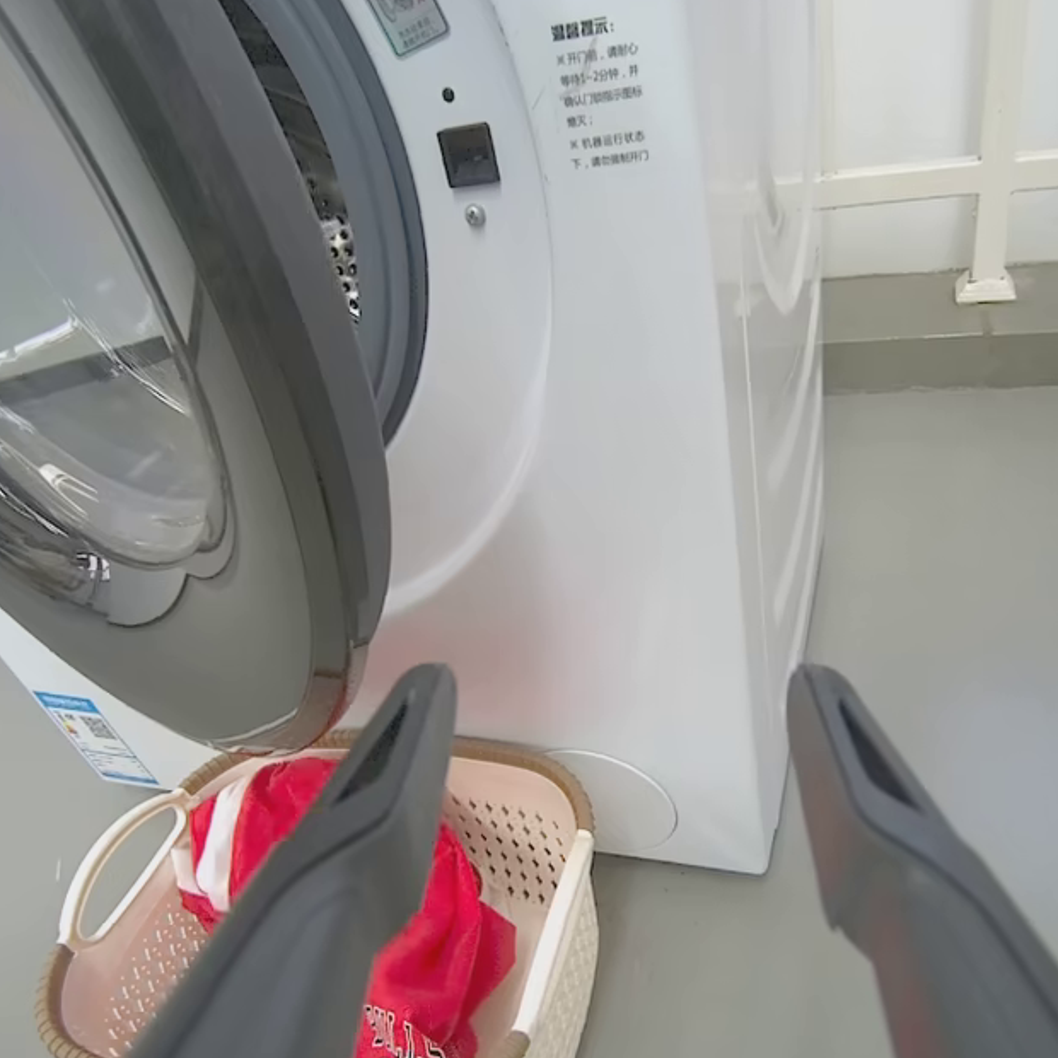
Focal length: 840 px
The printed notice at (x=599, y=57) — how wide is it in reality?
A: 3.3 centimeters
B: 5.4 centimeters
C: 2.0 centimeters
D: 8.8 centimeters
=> A: 3.3 centimeters
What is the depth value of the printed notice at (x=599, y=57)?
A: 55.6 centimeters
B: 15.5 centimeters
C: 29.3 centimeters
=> C: 29.3 centimeters
